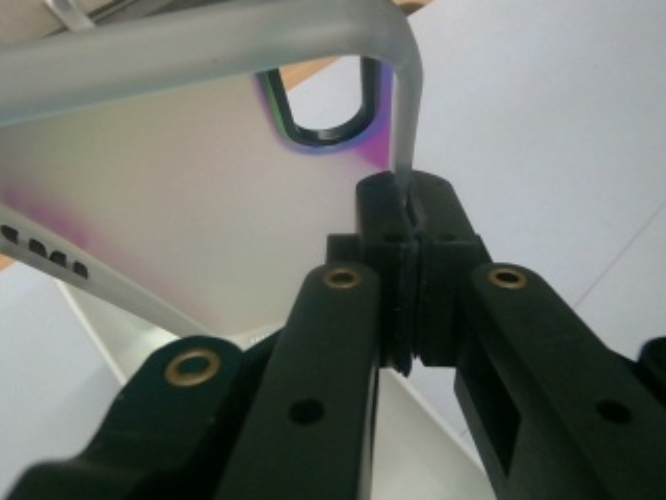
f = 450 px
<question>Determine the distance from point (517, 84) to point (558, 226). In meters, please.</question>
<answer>0.152 meters</answer>
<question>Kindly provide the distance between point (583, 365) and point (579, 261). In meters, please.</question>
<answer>0.299 meters</answer>
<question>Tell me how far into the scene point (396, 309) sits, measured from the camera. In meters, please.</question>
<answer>0.091 meters</answer>
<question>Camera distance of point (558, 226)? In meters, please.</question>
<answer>0.332 meters</answer>
